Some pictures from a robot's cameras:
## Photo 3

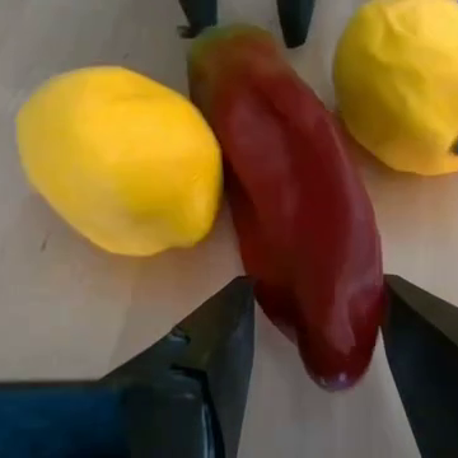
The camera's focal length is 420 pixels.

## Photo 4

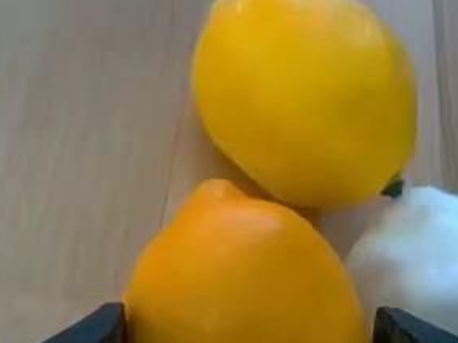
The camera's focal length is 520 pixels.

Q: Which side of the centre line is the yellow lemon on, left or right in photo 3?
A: left
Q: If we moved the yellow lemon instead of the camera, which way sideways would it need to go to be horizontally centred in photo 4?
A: left
